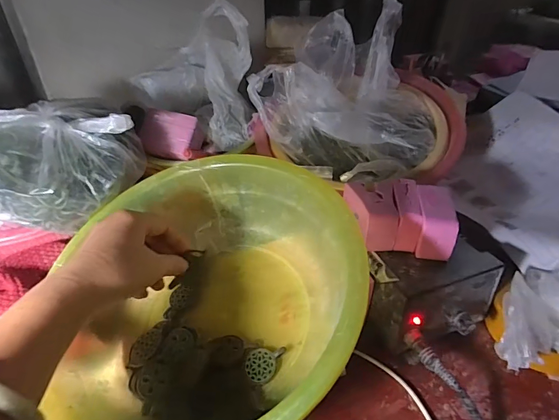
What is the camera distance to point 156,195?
1.288 feet

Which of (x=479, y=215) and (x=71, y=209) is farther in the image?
(x=479, y=215)

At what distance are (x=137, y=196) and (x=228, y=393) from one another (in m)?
0.207

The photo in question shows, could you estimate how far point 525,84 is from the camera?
570 mm

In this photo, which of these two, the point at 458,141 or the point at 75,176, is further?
the point at 458,141

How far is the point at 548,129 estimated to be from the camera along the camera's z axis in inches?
19.88

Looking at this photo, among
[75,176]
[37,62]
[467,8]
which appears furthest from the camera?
[467,8]

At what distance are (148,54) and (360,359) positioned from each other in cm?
98.4

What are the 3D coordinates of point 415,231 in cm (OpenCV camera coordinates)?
(12.6, 2.0, 35.6)

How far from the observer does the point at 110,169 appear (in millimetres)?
376

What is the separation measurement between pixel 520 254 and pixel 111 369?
0.419 metres

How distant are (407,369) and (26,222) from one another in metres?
0.382

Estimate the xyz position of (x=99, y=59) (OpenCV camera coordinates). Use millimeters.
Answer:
(-469, -394, 984)

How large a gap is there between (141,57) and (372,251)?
0.932 m

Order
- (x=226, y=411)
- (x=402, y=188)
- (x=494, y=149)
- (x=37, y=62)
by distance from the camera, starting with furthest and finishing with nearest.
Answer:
(x=37, y=62) > (x=494, y=149) > (x=402, y=188) > (x=226, y=411)

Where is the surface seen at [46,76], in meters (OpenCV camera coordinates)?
(-0.597, -0.343, 0.965)

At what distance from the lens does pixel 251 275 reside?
0.399m

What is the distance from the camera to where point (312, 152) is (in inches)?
18.57

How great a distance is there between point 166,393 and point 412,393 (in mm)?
219

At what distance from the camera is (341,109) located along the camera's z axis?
485 mm

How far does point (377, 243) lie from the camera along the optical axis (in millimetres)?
369

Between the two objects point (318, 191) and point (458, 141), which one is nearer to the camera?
point (318, 191)

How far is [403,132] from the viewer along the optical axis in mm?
466
